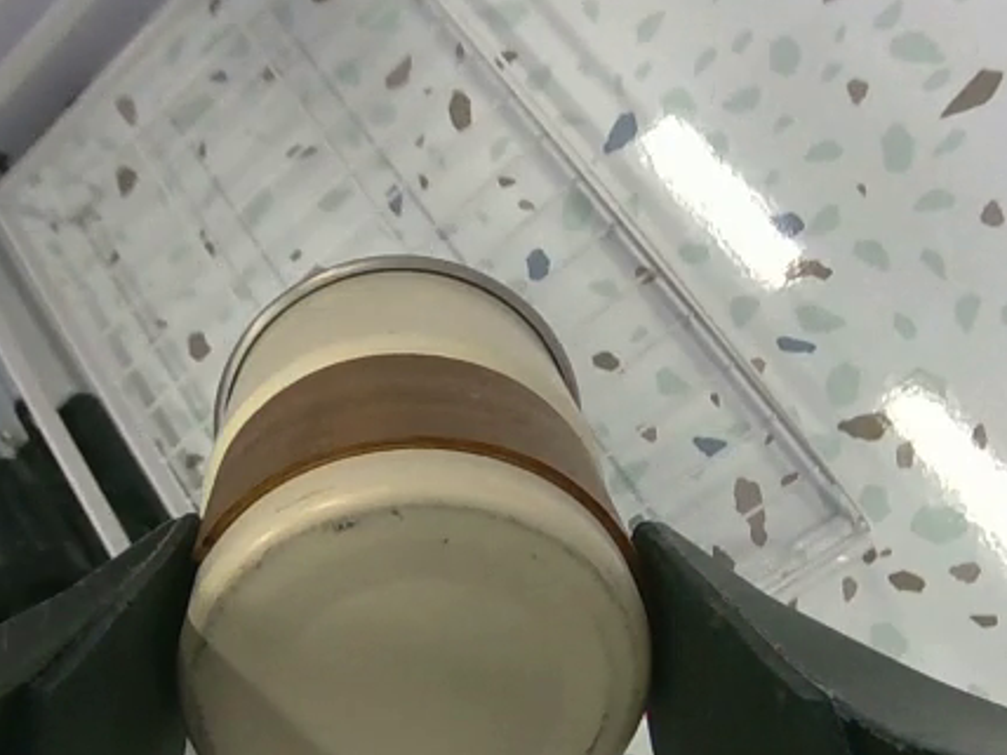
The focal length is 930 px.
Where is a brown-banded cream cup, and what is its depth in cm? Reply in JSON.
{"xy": [412, 563], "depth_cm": 11.3}
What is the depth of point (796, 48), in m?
0.413
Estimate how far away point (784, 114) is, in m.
0.414
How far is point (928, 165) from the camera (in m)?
0.392
